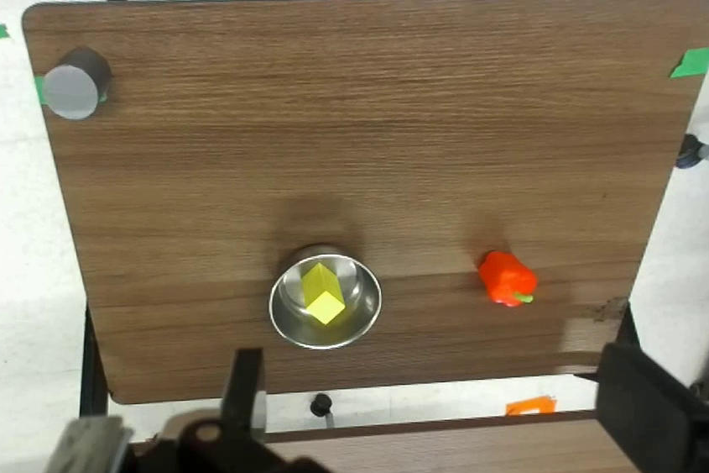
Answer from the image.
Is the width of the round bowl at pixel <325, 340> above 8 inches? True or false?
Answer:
False.
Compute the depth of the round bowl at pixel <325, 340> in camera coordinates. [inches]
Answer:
27.9 inches.
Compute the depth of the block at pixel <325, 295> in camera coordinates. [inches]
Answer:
25.6 inches.
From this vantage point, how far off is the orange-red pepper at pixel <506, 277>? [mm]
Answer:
648 millimeters.
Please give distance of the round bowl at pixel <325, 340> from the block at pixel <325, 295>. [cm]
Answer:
7.9 centimeters.
